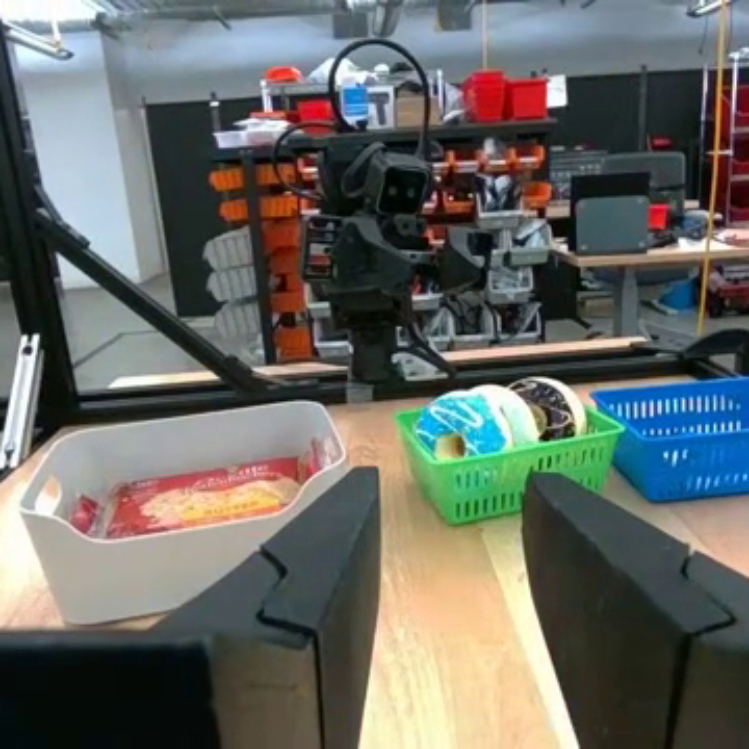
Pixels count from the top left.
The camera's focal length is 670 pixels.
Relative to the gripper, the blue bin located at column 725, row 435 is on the right.
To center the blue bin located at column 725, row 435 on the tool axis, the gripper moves 9.0 in to the right and 5.8 in down.
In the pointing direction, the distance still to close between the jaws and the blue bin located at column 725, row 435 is 13.1 in.
